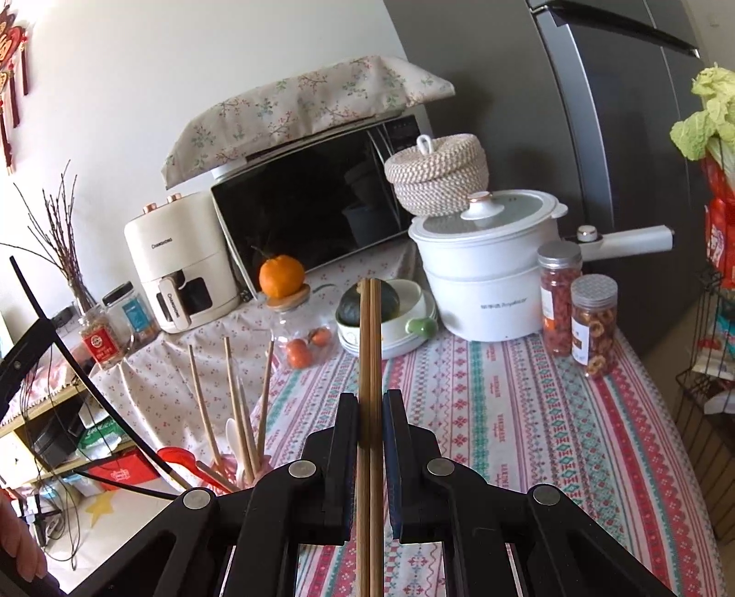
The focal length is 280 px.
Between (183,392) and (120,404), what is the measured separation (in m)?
0.20

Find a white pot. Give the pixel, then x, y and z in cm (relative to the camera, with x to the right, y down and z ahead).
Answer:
(487, 280), at (16.0, -3.7, 43.5)

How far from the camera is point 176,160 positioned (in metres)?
0.50

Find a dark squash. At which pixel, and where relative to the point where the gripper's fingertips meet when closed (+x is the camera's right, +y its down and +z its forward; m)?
[389, 299], offset (0.032, -0.051, 0.422)

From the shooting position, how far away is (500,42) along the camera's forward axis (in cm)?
50.4

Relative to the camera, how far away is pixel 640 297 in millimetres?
588

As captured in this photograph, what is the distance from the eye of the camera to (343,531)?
6.4cm

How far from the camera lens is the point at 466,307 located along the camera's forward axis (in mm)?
478

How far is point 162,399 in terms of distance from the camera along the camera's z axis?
72.2cm

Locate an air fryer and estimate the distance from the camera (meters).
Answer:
(179, 257), 0.666 meters

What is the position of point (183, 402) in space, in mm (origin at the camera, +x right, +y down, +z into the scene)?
(-473, 241, 744)

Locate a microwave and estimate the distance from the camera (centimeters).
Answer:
[317, 202], 66.9 centimeters

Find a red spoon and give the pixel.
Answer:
(184, 462)

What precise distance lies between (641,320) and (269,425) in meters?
0.84

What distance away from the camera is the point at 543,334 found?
47.4cm

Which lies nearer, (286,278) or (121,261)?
(286,278)

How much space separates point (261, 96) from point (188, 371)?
646mm

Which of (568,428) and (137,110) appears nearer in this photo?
(568,428)

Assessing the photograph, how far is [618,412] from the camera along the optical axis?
29.9cm

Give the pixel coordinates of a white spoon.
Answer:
[233,434]

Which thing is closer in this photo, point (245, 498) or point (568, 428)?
point (245, 498)

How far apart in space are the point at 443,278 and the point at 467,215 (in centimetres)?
11.1

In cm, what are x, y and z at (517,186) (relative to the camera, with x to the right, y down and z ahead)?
(35.9, -29.4, 72.2)
